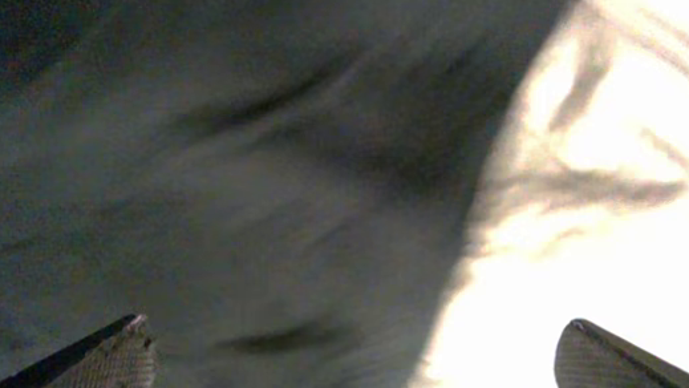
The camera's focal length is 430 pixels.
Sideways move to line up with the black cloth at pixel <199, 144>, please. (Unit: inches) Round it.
Left: 3 inches.
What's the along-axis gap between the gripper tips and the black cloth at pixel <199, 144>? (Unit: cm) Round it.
About 16 centimetres.
